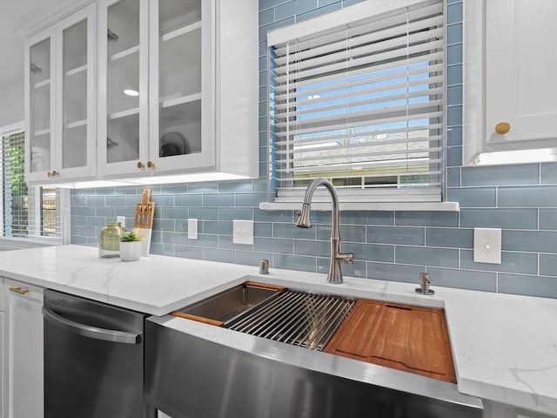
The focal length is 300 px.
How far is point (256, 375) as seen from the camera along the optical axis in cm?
74

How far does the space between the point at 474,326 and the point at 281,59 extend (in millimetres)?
1389

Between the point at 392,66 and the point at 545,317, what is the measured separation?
1.05m

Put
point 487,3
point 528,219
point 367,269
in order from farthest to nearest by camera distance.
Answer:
1. point 367,269
2. point 528,219
3. point 487,3

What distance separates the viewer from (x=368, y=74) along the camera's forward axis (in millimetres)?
1364

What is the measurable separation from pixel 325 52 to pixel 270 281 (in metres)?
1.09

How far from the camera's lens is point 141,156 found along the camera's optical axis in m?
1.50

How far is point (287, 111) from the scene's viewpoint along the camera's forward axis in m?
1.53

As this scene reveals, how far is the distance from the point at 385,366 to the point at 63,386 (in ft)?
4.01

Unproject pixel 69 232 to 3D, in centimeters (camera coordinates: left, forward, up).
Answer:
(168, 242, -18)

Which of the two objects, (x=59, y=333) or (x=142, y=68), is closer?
(x=59, y=333)

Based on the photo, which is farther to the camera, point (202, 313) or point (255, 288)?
point (255, 288)

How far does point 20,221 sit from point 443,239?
3.71 metres

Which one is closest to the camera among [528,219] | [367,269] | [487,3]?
[487,3]

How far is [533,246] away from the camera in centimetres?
105

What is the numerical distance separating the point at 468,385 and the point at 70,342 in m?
1.28

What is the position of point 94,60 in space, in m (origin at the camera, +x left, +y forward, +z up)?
(1.03, 1.70, 0.83)

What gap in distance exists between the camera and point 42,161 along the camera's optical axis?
1.99 metres

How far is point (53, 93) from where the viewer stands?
188cm

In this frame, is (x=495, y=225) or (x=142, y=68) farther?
(x=142, y=68)

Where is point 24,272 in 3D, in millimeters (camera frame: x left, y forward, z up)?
(1166, 1387, -290)

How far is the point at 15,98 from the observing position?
297 cm

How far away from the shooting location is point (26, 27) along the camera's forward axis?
78.4 inches
